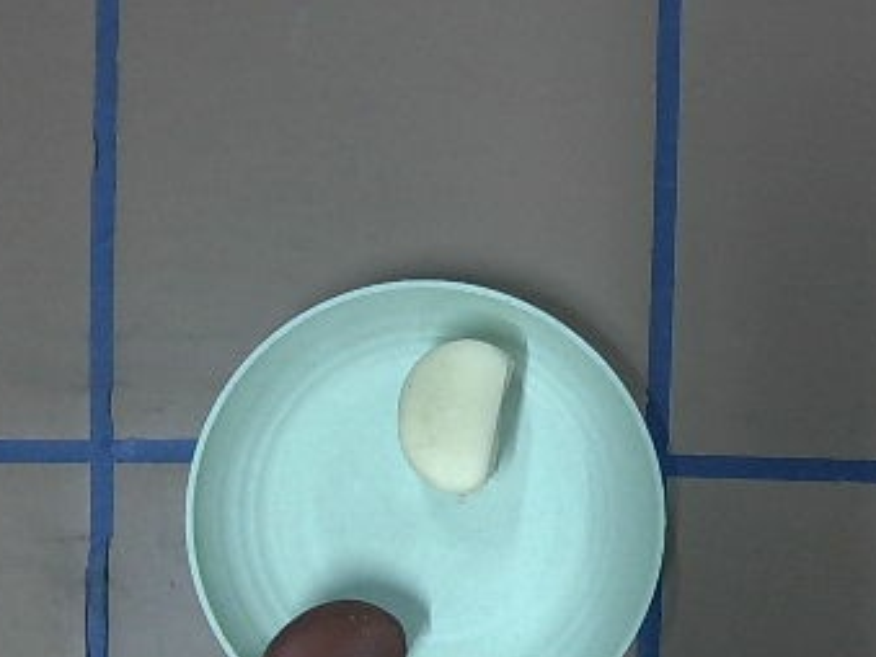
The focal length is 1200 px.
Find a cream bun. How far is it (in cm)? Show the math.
Pixel: (453, 415)
Opposite edges: (436, 488), (466, 339)
Span in pixels = √((466 − 436)² + (488 − 339)²) = 152 px
Real span ≈ 6.2 cm
Distance from the camera = focal length × real span / span in pixels = 1200 × 6.2 / 152 = 48.9 cm
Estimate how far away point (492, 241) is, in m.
0.524
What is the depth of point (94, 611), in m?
0.527
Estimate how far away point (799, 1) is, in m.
0.521
